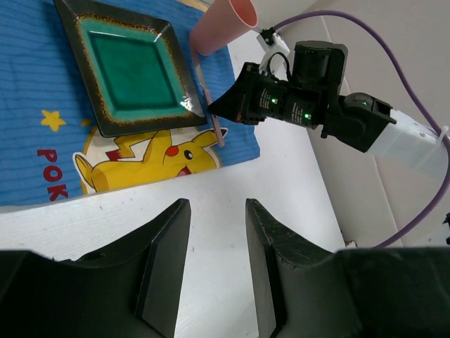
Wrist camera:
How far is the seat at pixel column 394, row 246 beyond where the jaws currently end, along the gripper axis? Not found.
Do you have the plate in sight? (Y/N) Y.
